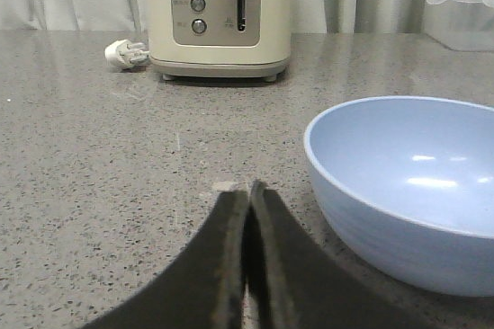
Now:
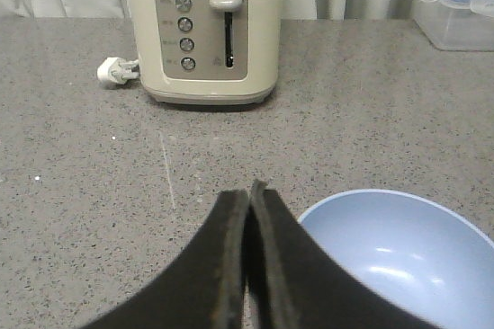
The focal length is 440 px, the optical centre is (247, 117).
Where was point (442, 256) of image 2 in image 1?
[490, 169]
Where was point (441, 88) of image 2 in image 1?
[461, 74]
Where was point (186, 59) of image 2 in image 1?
[197, 21]
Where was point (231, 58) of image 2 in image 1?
[243, 20]
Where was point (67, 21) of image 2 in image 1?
[79, 33]
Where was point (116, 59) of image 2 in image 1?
[124, 41]
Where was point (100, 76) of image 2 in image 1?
[107, 56]
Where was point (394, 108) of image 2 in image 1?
[414, 86]
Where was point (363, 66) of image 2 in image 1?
[378, 60]
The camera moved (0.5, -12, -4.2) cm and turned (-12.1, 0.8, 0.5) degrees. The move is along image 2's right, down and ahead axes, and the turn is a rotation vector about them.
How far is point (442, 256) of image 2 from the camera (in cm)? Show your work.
Match in image 1: (490, 169)
Lens distortion: small
Corrected for the turn = (490, 169) rotated by (12.1, -0.8, -0.5) degrees = (482, 74)
Parallax in y = 74 − 256 = -182 px
Pixels from centre = 74 − 117 = -43 px
Depth = (focal length × move down − pixels from centre × move ahead) ÷ parallax = (440 × (-12) − (-43) × (-4.2)) ÷ (-182) = (-5280 − 180.6) ÷ (-182) = -5460.6 ÷ (-182) = 30.0 cm
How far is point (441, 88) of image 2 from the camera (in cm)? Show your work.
Match in image 1: (461, 74)
Lens distortion: small
Corrected for the turn = (461, 74) rotated by (12.1, -0.8, -0.5) degrees = (462, -25)
Parallax in y = -25 − 88 = -113 px
Pixels from centre = -25 − 117 = -142 px
Depth = (focal length × move down − pixels from centre × move ahead) ÷ parallax = (440 × (-12) − (-142) × (-4.2)) ÷ (-113) = (-5280 − 596.4) ÷ (-113) = -5876.4 ÷ (-113) = 52.0 cm
